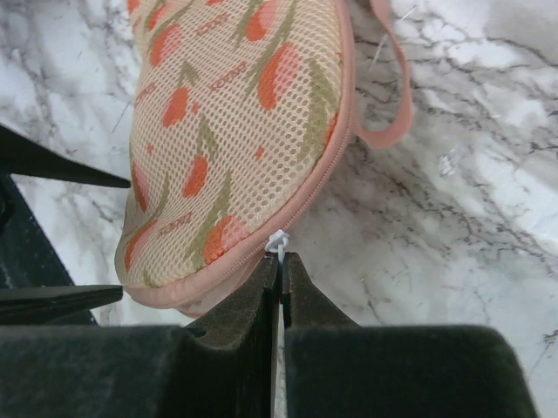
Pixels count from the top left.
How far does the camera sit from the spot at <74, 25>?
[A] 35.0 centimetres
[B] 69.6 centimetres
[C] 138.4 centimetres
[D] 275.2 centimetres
[A] 35.0 centimetres
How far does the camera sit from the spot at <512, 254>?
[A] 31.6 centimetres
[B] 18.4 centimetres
[B] 18.4 centimetres
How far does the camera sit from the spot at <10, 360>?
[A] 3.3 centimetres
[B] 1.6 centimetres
[A] 3.3 centimetres
